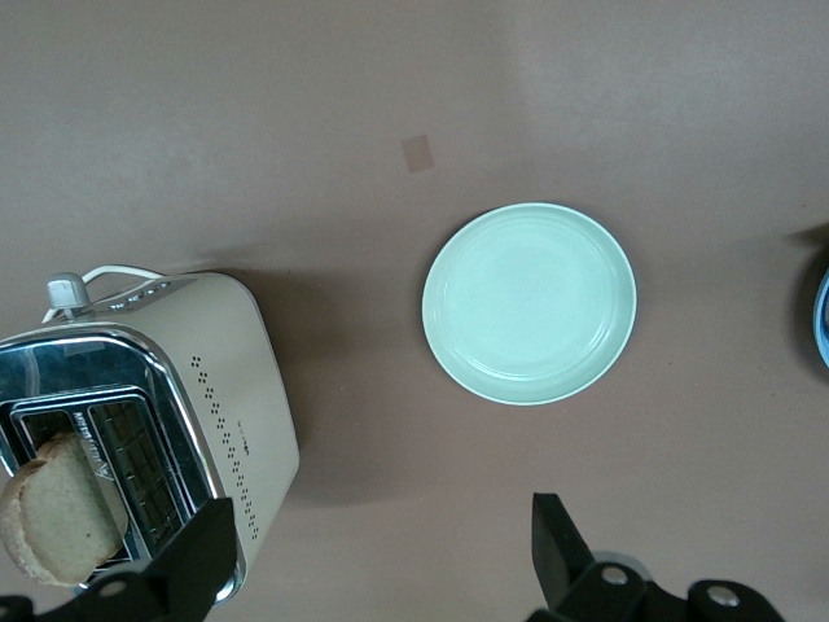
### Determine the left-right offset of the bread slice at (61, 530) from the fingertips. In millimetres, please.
left: 244

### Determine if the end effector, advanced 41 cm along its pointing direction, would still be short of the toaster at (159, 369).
Nope.

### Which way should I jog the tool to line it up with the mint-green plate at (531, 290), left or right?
right

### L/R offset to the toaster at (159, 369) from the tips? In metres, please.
left: 0.165

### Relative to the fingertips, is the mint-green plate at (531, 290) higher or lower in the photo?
Higher.

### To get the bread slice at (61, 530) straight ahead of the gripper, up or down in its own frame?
down

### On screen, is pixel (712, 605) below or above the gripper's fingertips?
Below.

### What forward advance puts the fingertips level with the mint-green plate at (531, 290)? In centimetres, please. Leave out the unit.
32.6

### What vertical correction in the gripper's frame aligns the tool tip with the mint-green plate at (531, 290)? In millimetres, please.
up: 59

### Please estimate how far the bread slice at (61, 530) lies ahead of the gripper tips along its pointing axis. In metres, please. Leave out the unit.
0.181

